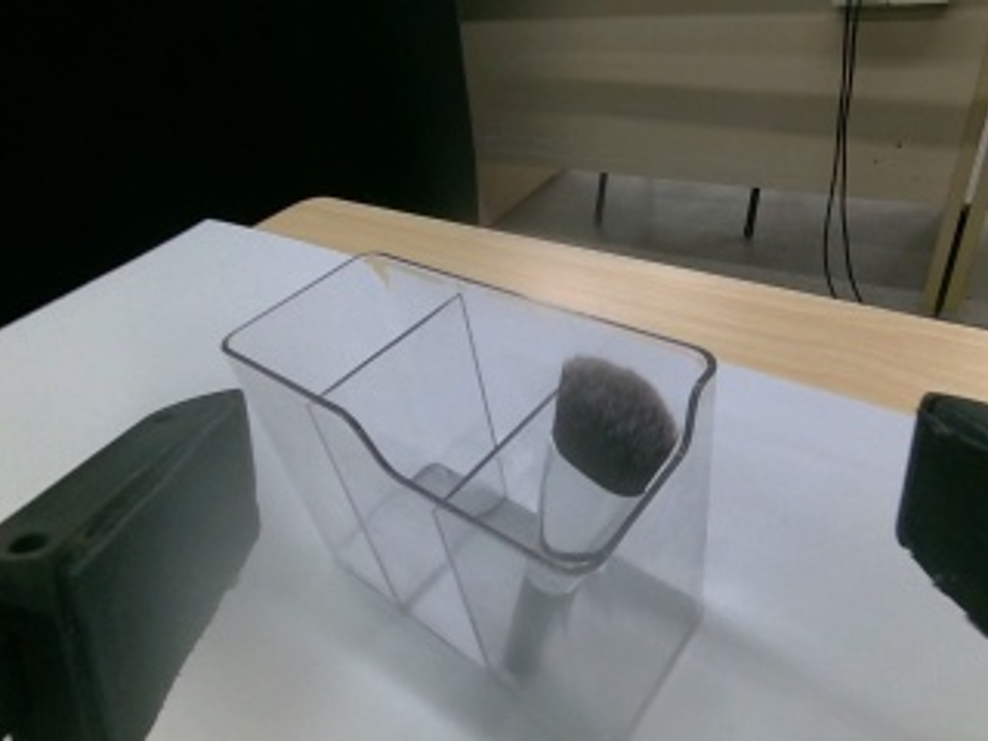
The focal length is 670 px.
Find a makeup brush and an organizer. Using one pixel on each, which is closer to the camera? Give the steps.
Makeup brush: pixel (612, 424), depth ≈ 9.8 cm
Organizer: pixel (399, 362), depth ≈ 19.1 cm
Depths: 9.8 < 19.1
Closer to the camera: makeup brush
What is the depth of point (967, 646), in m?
0.190
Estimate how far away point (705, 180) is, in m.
1.432
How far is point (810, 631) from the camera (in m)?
0.200
